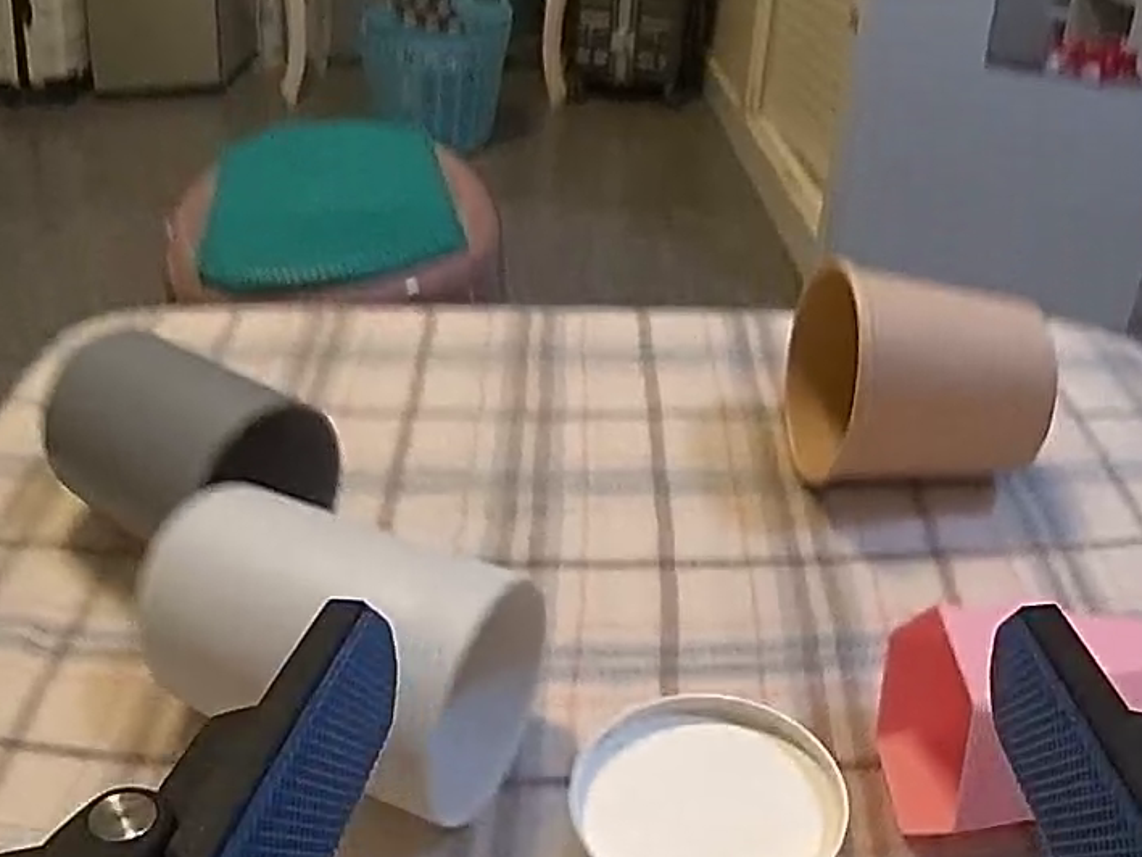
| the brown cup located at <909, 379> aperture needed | 0.076 m. |
